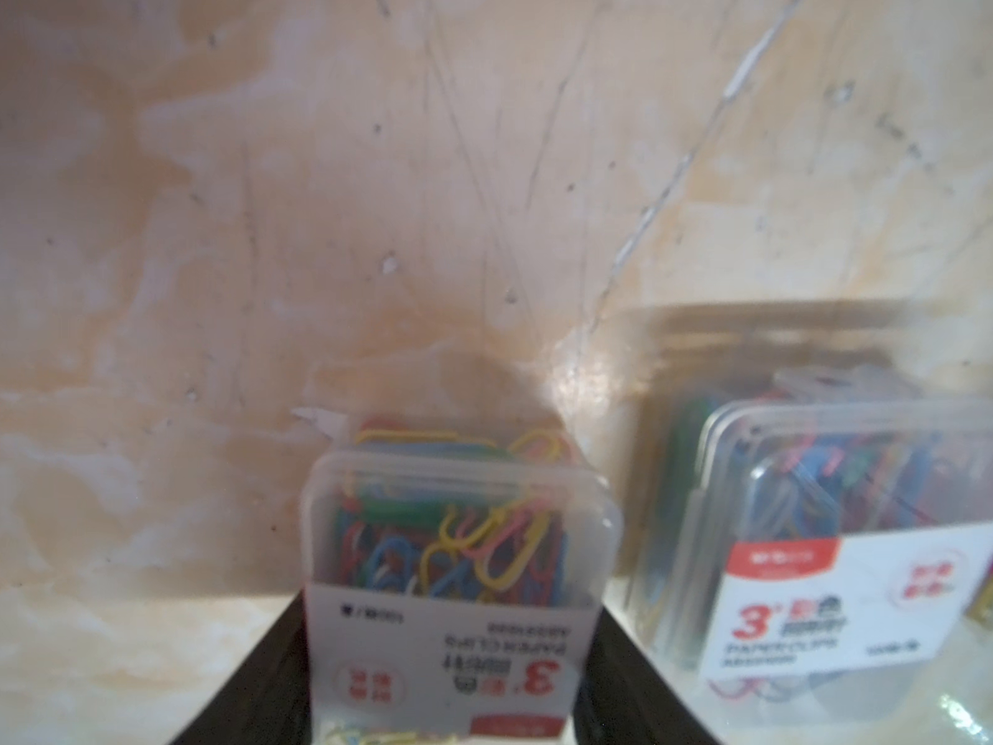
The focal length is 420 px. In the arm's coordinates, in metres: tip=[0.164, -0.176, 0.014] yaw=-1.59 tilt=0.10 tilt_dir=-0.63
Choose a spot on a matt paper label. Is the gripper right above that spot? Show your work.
Matt paper label: at (408, 662)
Going straight down, the gripper lands at: (442, 606)
Offset right in the picture ≈ -0.007 m
Offset up in the picture ≈ 0.009 m, after correcting for the viewing angle (in raw pixels, the point is below the landing spot)
Picture right, in the arm's axes = (cos(yaw), sin(yaw)) = (cos(-1.59), sin(-1.59)) = (-0.019, -1.000)
Picture up, in the arm's axes = (-sin(yaw), cos(yaw)) = (1.000, -0.019)
Move = offset right * picture right + offset up * picture up = -0.007 * (-0.019, -1.000) + 0.009 * (1.000, -0.019) = (0.009, 0.007) m
New position = tip + move = (0.164, -0.176) + (0.009, 0.007) = (0.173, -0.169) m
Length of the move = sqrt(0.009^2 + 0.007^2) = 0.011 m
Lined up (within 0.02 m)? 0.011 < 0.02, so yes
